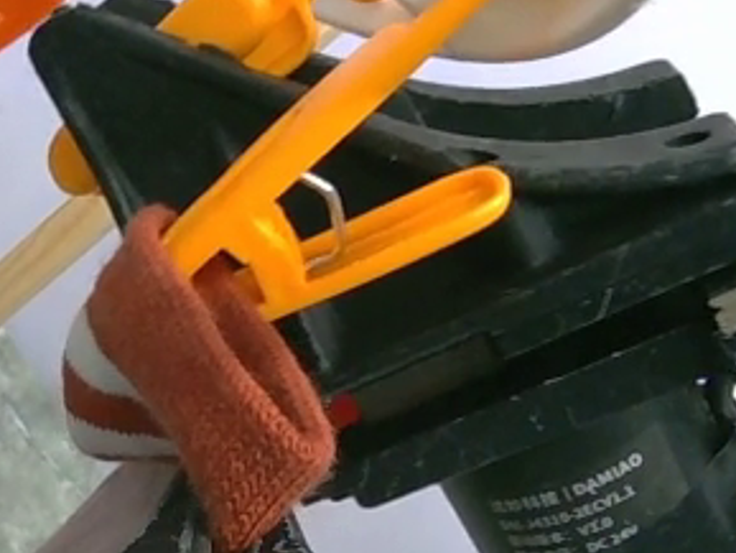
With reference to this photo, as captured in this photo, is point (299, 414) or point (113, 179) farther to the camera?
point (113, 179)

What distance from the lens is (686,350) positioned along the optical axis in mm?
166

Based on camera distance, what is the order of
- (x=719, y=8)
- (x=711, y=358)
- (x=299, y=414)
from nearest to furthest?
(x=299, y=414) → (x=711, y=358) → (x=719, y=8)

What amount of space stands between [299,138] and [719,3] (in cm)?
67.2

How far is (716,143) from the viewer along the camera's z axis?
158 mm

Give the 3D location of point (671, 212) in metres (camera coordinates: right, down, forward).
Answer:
(0.046, -0.009, 0.159)

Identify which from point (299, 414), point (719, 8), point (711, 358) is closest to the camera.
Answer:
point (299, 414)

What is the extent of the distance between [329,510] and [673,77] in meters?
0.687

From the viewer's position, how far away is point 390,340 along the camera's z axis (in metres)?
0.169

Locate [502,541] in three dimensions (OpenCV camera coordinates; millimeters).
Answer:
(26, 52, 195)

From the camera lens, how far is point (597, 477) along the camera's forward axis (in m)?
0.183

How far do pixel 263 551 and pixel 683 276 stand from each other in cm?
8.7

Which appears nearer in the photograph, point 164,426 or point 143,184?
point 164,426

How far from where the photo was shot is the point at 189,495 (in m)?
0.123

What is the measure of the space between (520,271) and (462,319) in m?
0.012

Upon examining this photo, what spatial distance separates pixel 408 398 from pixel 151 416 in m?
0.057

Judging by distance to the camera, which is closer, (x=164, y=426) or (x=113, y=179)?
(x=164, y=426)

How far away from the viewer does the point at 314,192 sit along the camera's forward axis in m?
0.170

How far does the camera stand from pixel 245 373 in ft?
0.426

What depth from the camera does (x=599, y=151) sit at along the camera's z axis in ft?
0.545

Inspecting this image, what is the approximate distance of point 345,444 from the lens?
0.179m

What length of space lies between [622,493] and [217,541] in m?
0.100

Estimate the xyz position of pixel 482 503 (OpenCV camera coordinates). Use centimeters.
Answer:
(2.2, 4.4, 19.2)
